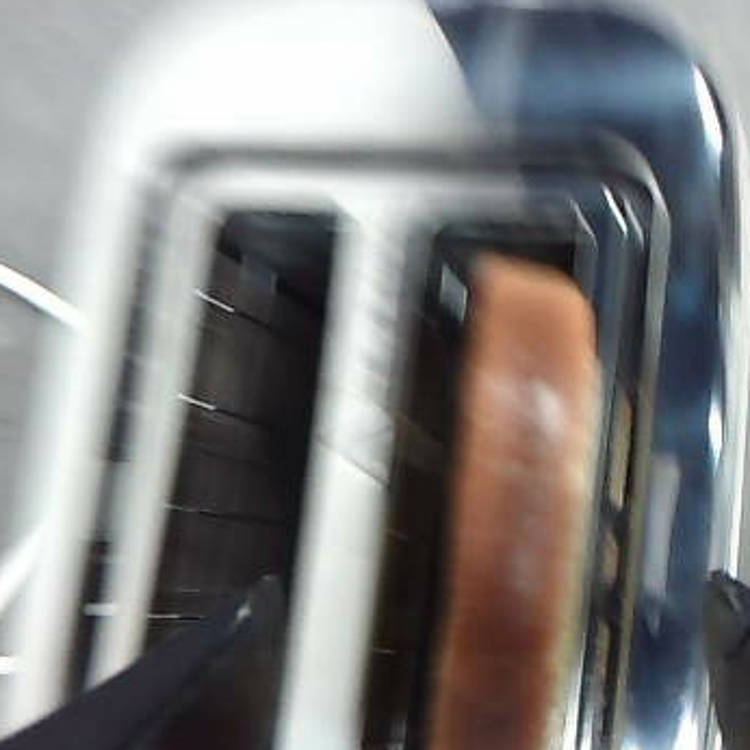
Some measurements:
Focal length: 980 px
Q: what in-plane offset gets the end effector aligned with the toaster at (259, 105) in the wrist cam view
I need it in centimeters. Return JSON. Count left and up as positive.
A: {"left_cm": 6, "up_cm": 6}
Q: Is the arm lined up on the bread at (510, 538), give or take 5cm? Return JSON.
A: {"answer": true}
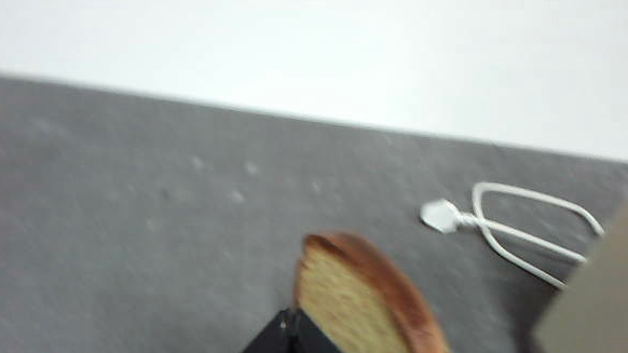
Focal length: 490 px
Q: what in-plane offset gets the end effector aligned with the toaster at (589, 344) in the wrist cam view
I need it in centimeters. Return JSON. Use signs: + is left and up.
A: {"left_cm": -20, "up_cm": -12}
